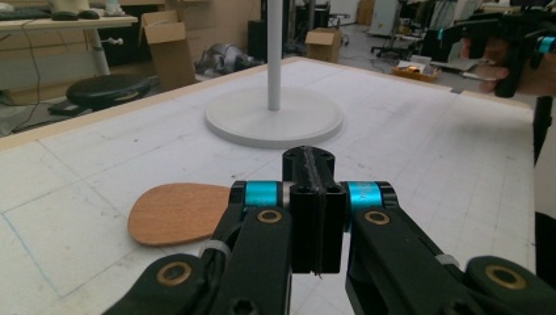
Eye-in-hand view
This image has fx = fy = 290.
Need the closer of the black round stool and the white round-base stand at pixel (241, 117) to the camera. The white round-base stand
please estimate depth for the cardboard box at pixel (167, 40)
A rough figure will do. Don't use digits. Two thousand thirty-five millimetres
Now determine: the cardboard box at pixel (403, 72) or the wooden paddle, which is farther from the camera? The cardboard box
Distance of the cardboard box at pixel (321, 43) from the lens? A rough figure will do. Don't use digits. Two thousand nine hundred twenty-three millimetres
